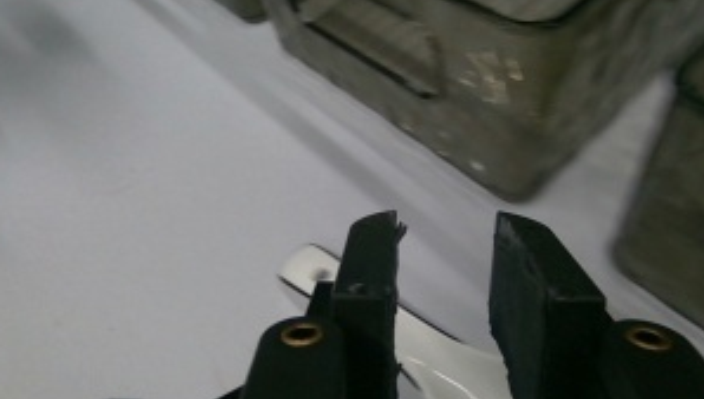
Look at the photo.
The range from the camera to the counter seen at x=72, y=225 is 220 millimetres.
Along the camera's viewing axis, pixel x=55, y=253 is 214 millimetres out.
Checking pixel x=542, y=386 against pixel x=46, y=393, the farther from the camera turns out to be pixel x=46, y=393.
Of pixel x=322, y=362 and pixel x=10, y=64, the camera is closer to pixel x=322, y=362.
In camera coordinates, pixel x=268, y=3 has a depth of 231 millimetres.
